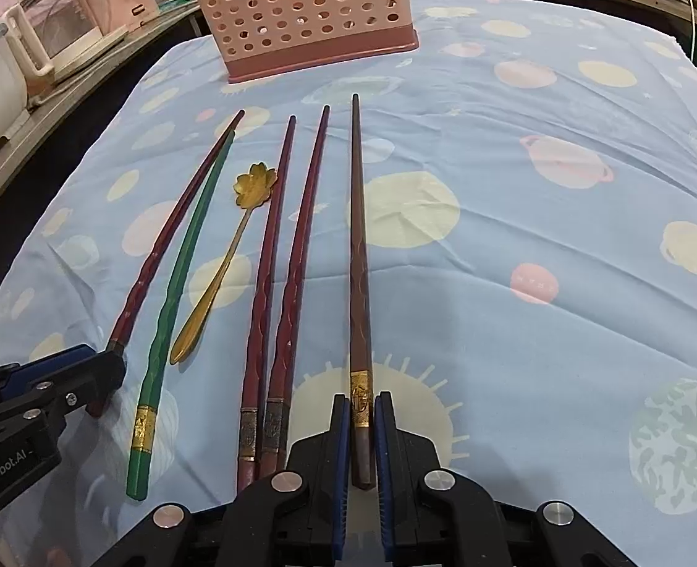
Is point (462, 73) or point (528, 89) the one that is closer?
point (528, 89)

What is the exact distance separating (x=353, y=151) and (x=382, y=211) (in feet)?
0.176

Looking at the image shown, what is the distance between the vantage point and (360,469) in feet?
0.356

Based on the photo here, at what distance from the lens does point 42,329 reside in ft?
0.634

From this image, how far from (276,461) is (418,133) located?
0.184m

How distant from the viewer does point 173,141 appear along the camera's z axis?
282 mm

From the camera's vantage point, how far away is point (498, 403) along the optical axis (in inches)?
4.56

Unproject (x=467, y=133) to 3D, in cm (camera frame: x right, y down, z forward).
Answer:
(6.6, -8.6, 19.9)

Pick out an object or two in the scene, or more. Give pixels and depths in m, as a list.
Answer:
- brown chopstick (359,269): 0.158 m

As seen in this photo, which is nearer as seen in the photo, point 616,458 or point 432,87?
point 616,458

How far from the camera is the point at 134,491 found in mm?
119

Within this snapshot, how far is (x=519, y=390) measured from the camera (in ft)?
0.382

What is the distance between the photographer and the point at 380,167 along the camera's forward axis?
0.642 feet

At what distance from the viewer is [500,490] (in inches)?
3.91

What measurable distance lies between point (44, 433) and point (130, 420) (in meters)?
0.056

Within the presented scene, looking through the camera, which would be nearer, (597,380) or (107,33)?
(597,380)

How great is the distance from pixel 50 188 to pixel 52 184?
15 millimetres

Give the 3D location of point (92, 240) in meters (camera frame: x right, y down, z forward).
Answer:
(-0.185, -0.035, 0.231)
